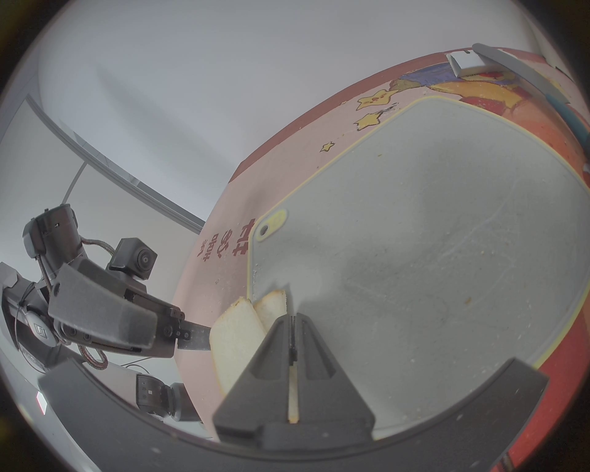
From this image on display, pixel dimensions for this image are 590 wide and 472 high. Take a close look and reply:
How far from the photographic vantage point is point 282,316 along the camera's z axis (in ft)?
0.280

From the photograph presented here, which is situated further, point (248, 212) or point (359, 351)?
point (248, 212)

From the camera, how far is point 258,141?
46.1 cm

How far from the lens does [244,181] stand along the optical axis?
1.183ft

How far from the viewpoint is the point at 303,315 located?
0.087 meters

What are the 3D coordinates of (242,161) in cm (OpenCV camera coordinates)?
(-19.8, -28.5, 55.1)

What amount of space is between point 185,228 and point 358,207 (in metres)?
0.478

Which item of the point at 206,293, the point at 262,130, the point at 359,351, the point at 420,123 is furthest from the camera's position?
the point at 262,130

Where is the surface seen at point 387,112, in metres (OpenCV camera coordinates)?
(0.105, -0.142, 0.136)

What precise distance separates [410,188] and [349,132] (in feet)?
0.411

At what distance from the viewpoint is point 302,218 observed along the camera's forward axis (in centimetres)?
13.9

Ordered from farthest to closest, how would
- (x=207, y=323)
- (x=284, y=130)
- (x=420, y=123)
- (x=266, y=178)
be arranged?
(x=284, y=130), (x=266, y=178), (x=207, y=323), (x=420, y=123)

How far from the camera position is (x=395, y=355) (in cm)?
5.1

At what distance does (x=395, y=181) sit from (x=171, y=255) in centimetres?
51.2

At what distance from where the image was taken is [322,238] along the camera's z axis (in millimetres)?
112

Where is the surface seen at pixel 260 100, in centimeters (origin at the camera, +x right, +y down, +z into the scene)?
(-9.2, -36.1, 33.7)

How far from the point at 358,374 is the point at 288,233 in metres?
0.114

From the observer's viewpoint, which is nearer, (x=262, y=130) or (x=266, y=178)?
(x=266, y=178)

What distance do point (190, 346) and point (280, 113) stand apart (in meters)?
0.505

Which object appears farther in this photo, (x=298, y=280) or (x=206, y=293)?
(x=206, y=293)

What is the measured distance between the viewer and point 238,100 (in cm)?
34.5

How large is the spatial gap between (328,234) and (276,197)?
111 millimetres

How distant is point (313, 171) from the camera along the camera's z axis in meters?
0.169
